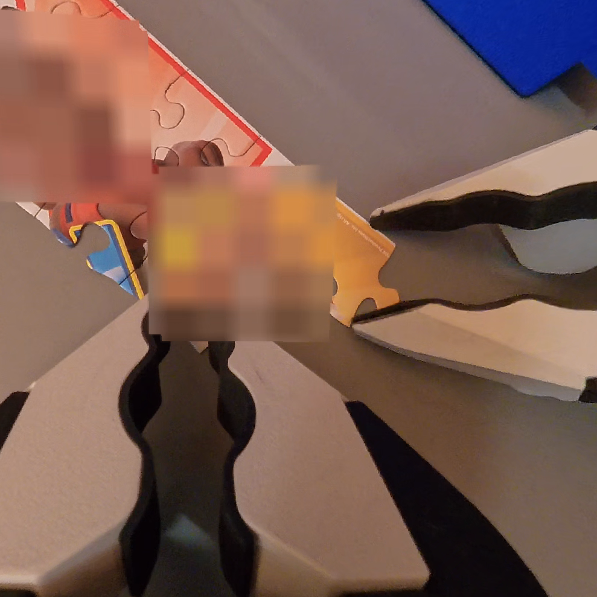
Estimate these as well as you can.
camera depth of the spot at (568,121) - 25.6 cm
camera depth of the spot at (413,366) - 18.4 cm
camera depth of the spot at (453,562) - 6.8 cm
camera depth of the spot at (515,40) - 22.9 cm
d(the spot at (413,366), the spot at (568,121)) - 14.4 cm
